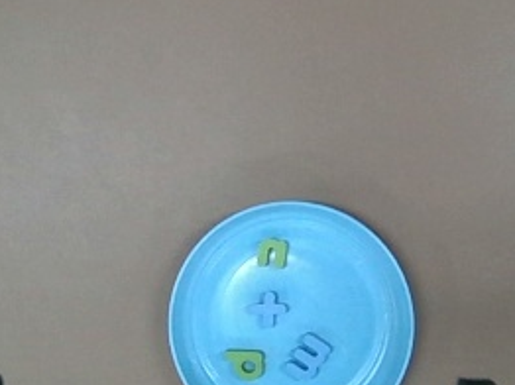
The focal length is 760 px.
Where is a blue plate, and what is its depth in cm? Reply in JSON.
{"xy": [370, 305], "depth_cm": 63.6}
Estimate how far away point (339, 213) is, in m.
0.627
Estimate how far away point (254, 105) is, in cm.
65.7
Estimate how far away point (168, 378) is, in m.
0.643
